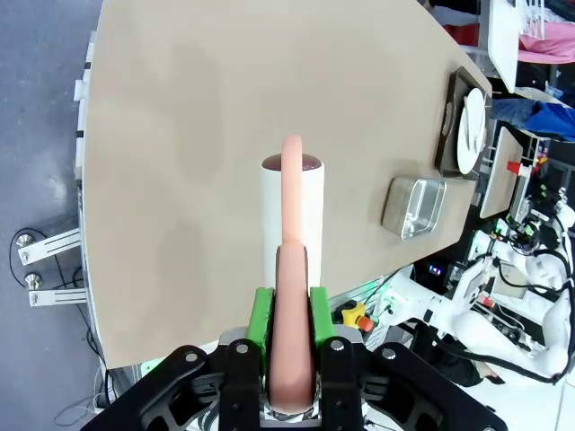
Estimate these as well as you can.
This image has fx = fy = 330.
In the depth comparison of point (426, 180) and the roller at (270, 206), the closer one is the roller at (270, 206).
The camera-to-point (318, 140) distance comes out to 44 cm.
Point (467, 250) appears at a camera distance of 185 cm.
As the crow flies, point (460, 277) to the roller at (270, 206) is 213 cm.
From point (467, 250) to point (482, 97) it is 129 cm.
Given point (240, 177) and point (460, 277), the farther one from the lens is point (460, 277).
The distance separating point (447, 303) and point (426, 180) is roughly 59 cm.
